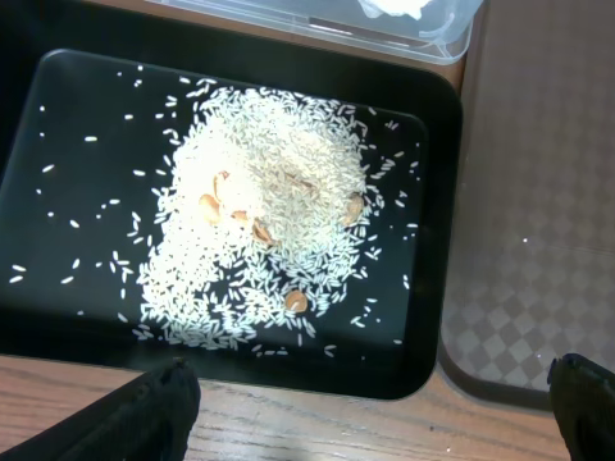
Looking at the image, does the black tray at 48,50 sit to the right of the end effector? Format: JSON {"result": false}
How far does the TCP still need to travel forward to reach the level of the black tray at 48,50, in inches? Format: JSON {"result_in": 7.9}
